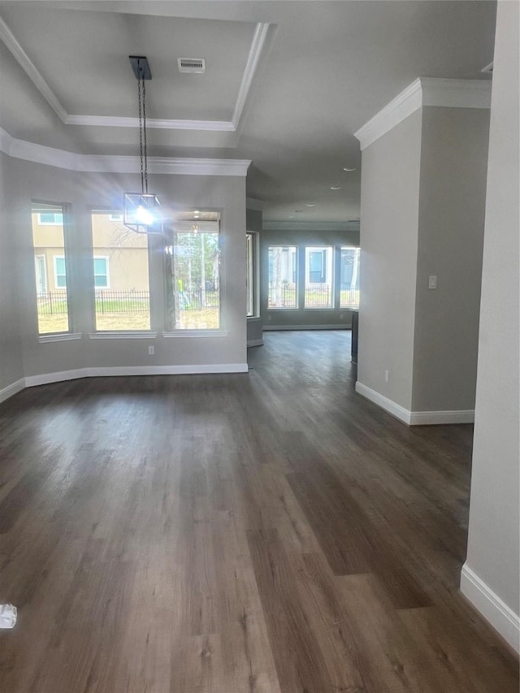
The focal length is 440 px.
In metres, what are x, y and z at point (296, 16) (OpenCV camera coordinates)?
(0.22, -1.99, 2.68)

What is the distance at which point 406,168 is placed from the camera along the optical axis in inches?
156

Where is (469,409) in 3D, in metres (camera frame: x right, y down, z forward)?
(1.94, 0.58, 4.12)

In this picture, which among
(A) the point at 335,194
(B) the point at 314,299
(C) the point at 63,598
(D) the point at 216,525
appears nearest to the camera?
(C) the point at 63,598

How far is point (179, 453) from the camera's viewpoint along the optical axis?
3.37 meters

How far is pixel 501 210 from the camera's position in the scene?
1.56 meters

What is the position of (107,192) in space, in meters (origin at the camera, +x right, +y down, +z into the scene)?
(-2.04, -2.06, 5.93)

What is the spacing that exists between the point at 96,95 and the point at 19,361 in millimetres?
3120

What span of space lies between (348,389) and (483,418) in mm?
3713

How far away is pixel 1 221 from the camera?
488 centimetres

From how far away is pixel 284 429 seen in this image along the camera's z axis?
3.93 meters

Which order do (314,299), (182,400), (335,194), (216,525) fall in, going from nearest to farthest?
(216,525) → (182,400) → (335,194) → (314,299)

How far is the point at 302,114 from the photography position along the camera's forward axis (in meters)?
4.21

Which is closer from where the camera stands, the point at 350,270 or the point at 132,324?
the point at 132,324

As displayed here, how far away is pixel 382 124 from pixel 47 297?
4446mm

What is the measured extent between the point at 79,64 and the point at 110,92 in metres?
0.49

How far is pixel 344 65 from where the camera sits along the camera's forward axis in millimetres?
3301

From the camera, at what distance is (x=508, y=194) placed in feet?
5.00

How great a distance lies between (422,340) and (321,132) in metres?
2.49

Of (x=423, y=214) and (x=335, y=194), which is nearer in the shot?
(x=423, y=214)

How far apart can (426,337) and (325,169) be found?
3.43 meters

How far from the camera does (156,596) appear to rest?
1.82 meters

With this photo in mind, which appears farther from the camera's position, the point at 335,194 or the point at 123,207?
the point at 335,194
